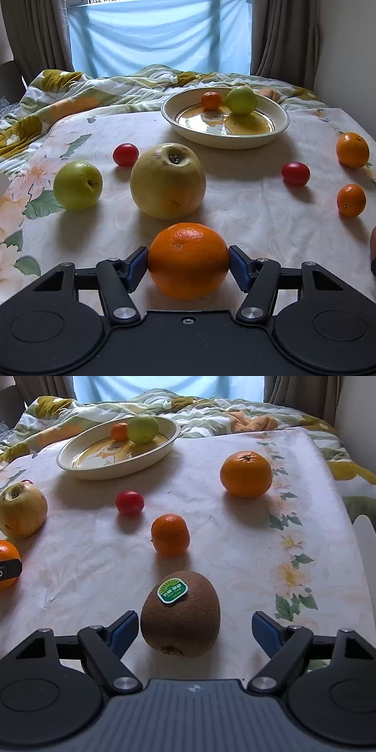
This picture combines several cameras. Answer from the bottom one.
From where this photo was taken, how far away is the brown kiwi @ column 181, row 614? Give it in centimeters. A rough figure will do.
11 cm
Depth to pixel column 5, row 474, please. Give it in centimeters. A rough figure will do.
37 cm
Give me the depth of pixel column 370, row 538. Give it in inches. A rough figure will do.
7 in
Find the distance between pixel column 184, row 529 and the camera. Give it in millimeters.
189 mm
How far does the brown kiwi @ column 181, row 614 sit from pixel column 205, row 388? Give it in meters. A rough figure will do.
1.55 m
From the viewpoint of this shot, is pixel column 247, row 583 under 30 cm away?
yes
